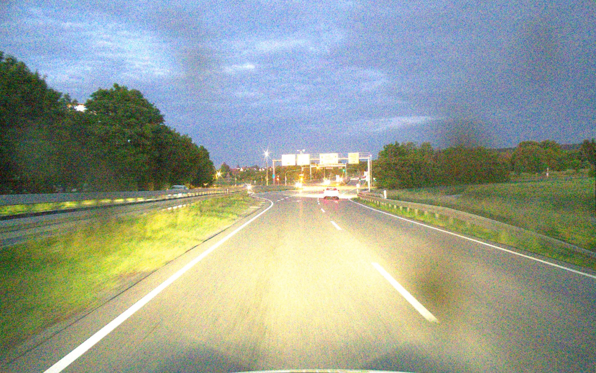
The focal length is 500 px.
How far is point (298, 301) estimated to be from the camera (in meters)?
6.58

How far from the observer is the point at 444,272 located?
871 cm

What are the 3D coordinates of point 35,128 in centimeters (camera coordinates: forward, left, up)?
(5224, 2788, 544)

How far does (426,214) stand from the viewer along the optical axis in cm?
2387

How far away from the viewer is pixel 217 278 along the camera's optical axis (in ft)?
26.8

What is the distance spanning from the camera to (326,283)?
7.75 metres

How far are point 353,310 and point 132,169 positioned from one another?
56460 mm

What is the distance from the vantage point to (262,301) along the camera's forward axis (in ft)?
21.8

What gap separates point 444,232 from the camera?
16215 millimetres

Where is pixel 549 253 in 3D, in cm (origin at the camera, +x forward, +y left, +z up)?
(1145, -563, -152)

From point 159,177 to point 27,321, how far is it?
6807 cm

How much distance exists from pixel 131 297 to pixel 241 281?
1741 mm

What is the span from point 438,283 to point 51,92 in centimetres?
5225

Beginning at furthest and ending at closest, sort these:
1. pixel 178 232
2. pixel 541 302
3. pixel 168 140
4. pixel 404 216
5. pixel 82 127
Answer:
pixel 168 140 → pixel 82 127 → pixel 404 216 → pixel 178 232 → pixel 541 302

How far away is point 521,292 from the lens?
714cm

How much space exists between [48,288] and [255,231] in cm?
995

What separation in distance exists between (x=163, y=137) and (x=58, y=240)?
54.9 m

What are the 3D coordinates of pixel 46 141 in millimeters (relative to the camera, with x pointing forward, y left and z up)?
(48551, 24882, 3823)

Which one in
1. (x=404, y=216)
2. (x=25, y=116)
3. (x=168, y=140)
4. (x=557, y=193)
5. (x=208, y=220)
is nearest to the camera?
(x=208, y=220)

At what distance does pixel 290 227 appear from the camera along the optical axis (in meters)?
17.8

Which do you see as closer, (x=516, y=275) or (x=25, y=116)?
(x=516, y=275)

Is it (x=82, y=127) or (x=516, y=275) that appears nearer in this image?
(x=516, y=275)

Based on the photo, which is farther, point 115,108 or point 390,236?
point 115,108
